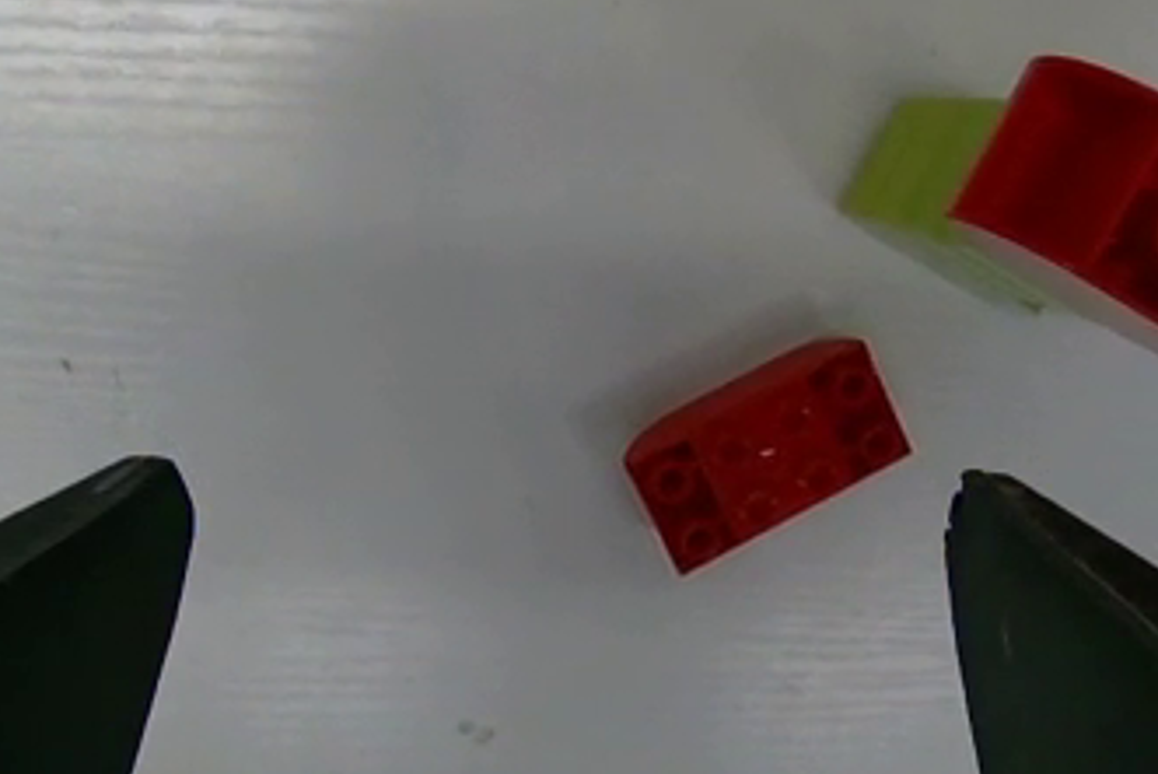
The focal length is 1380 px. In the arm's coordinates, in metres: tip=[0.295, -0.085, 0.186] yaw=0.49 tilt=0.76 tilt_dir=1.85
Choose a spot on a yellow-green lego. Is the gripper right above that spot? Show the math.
Yellow-green lego: at (928, 145)
Going straight down, the gripper lands at: (431, 305)
Error right in the picture ≈ 0.106 m
Error up in the picture ≈ 0.039 m
Picture right, in the arm's axes = (cos(yaw), sin(yaw)) = (cos(0.49), sin(0.49)) = (0.882, 0.471)
Picture up, in the arm's axes = (-sin(yaw), cos(yaw)) = (-0.471, 0.882)
Move = error right * picture right + error up * picture up = 0.106 * (0.882, 0.471) + 0.039 * (-0.471, 0.882) = (0.075, 0.084) m
Goal = tip + move = (0.295, -0.085) + (0.075, 0.084) = (0.370, -0.001) m
Length of the move = sqrt(0.075^2 + 0.084^2) = 0.113 m
Lined up (within 0.02 m)? 0.113 >= 0.02, so no
